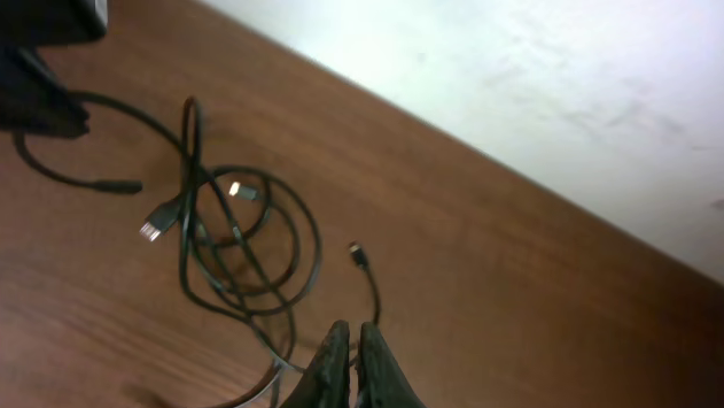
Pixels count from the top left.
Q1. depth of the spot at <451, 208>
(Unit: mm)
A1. Depth: 516 mm.

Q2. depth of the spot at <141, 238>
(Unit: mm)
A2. Depth: 396 mm.

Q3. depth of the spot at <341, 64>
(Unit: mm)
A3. Depth: 513 mm.

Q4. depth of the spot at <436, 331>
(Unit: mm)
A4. Depth: 458 mm.

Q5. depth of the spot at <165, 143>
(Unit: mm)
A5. Depth: 434 mm.

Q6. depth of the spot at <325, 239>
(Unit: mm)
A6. Depth: 453 mm.

